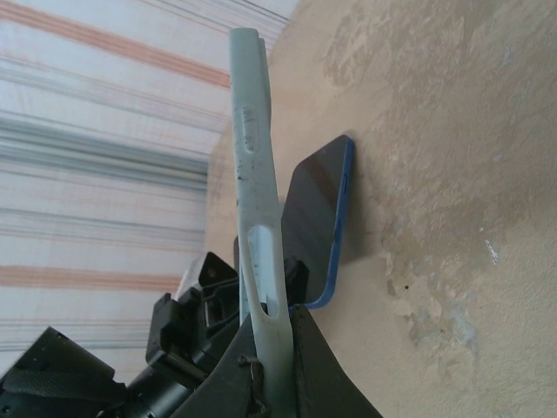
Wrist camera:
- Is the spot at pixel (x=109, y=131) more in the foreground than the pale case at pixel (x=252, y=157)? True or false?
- False
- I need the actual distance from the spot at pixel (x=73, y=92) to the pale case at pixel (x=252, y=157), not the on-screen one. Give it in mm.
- 617 millimeters
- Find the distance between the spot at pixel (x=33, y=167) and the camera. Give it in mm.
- 660 millimeters
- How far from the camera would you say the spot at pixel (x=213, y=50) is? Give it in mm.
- 500 millimeters
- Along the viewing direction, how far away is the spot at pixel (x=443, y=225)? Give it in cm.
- 19.4 centimeters
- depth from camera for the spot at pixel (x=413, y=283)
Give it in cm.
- 20.7 centimeters
